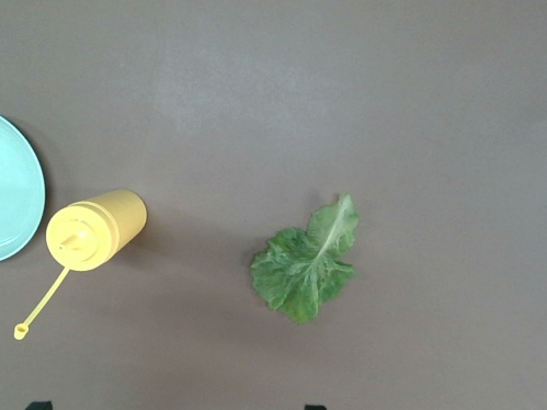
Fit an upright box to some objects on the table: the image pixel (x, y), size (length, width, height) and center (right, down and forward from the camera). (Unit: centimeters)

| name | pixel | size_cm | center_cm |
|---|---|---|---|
| yellow squeeze bottle | [83, 235] | [14.0, 6.1, 17.9] | [-20.6, 4.3, 43.9] |
| green lettuce leaf | [298, 270] | [16.0, 10.9, 1.7] | [5.1, 7.1, 54.7] |

